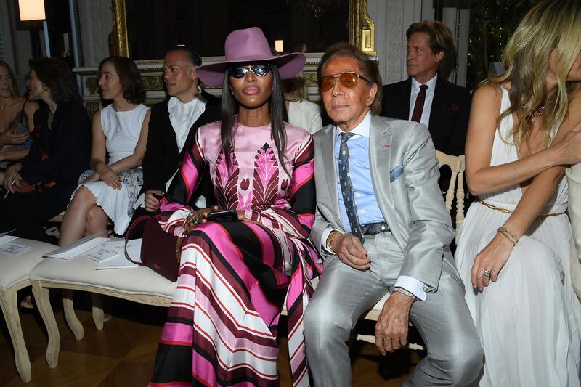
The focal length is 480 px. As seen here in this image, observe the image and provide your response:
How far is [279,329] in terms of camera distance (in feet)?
10.5

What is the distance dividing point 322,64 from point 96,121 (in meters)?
2.41

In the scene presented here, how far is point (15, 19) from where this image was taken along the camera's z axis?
623cm

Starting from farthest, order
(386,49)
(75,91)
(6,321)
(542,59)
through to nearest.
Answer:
(386,49) > (75,91) > (6,321) > (542,59)

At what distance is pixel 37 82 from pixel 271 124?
2466mm

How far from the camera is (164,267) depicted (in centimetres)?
231

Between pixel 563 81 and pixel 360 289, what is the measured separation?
3.99 ft

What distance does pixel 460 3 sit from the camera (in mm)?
4914

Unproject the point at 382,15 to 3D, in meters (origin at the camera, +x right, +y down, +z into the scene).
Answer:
(0.91, -1.76, 4.70)

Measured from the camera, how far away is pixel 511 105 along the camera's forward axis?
6.88ft

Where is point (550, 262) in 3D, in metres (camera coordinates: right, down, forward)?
(1.02, 0.27, 1.88)

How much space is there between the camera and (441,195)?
6.84ft

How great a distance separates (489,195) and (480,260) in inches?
14.8

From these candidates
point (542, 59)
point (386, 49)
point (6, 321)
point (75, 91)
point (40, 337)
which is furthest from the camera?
point (386, 49)

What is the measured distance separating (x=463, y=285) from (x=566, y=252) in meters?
0.46

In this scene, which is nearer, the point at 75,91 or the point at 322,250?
the point at 322,250

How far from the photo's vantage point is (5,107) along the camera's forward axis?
4.55 meters

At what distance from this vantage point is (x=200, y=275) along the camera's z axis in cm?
199

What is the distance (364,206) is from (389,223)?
0.54 ft

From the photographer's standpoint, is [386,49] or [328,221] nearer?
[328,221]

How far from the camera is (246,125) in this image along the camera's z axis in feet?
8.52

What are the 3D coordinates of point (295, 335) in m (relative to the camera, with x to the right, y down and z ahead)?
(0.02, 0.64, 2.15)
